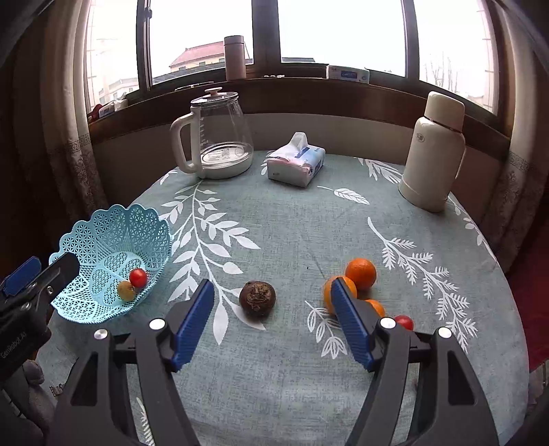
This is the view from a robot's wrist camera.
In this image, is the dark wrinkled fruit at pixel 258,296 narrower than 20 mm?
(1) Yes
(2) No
(2)
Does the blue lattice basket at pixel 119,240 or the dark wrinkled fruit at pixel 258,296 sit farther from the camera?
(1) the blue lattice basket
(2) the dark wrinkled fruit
(1)
